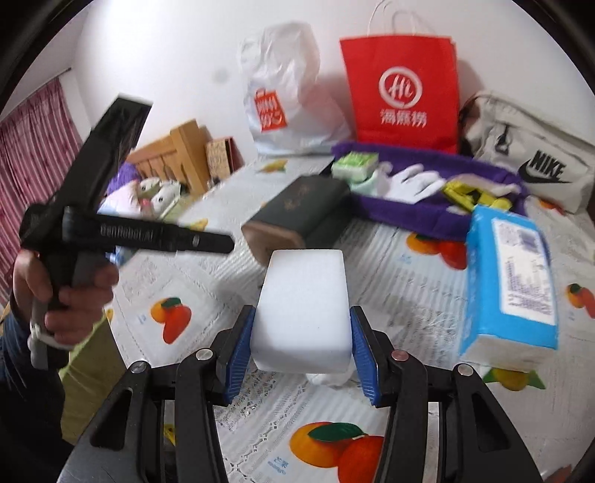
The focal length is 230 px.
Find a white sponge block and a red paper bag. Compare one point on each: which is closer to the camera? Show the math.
White sponge block: at (302, 324), depth ≈ 10.8 cm
Red paper bag: at (404, 81), depth ≈ 31.0 cm
Depths: 10.8 < 31.0
Answer: white sponge block
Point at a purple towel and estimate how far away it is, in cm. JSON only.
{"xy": [428, 219], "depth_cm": 24.1}
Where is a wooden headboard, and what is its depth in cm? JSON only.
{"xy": [176, 156], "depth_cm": 92.7}
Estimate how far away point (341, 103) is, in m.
0.49
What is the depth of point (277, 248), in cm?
23.4
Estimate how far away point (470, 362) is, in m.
0.14
